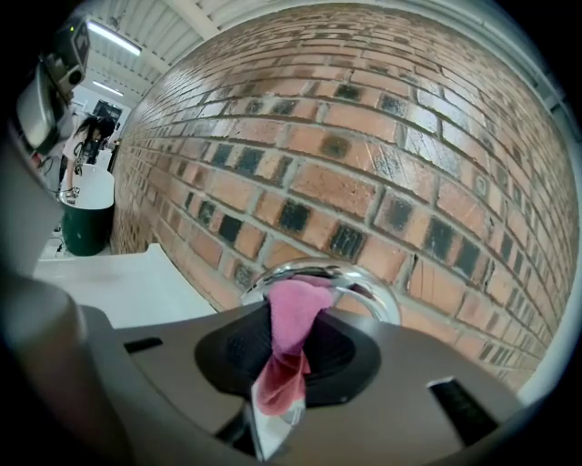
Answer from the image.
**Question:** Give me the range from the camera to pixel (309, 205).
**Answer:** 18.5 cm

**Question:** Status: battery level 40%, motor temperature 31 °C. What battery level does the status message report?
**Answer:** The reported battery level is 40%.

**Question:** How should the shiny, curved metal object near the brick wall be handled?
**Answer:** Approach slowly and avoid scratching it

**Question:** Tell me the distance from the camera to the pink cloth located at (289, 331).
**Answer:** 8.3 cm

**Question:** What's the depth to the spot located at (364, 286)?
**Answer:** 8.4 cm

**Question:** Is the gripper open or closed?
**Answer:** Closed, or nearly so

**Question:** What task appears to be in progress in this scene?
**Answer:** Possibly wiping a shiny metal fixture

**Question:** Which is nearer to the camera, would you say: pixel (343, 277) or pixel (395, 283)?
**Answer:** Pixel (343, 277)

